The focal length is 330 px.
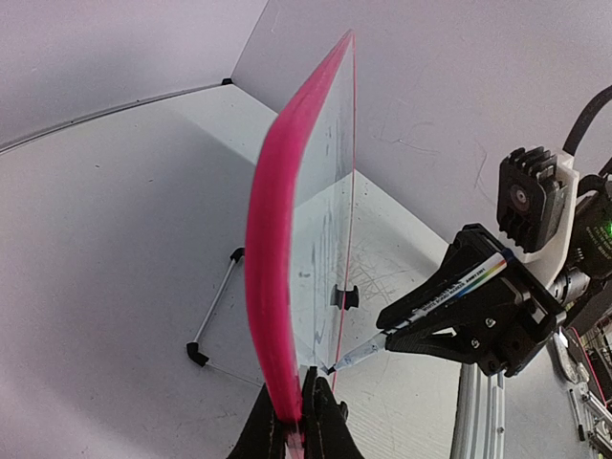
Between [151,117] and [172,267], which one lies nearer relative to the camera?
[172,267]

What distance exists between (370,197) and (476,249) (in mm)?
491

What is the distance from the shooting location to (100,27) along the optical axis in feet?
1.176

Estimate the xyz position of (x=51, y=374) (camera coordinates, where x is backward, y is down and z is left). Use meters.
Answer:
(-0.199, 0.127, 0.207)

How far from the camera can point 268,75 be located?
75.0 centimetres

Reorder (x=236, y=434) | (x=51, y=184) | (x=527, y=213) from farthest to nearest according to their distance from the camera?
1. (x=51, y=184)
2. (x=236, y=434)
3. (x=527, y=213)

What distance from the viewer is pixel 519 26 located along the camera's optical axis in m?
0.468

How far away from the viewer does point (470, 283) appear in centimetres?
17.1

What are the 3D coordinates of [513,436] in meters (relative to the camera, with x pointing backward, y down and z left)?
(-0.378, 0.354, -0.358)

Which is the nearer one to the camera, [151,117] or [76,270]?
[76,270]

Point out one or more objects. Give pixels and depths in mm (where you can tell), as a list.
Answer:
- marker [469, 284]: 171 mm
- wire stand leg [211, 307]

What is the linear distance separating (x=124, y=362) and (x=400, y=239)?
0.523 meters

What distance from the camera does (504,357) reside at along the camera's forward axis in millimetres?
173

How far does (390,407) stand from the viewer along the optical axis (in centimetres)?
33.9

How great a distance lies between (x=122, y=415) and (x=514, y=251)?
31.9 cm

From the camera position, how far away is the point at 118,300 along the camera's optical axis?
279mm

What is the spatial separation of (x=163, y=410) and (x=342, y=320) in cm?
24.7

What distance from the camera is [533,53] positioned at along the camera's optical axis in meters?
0.481
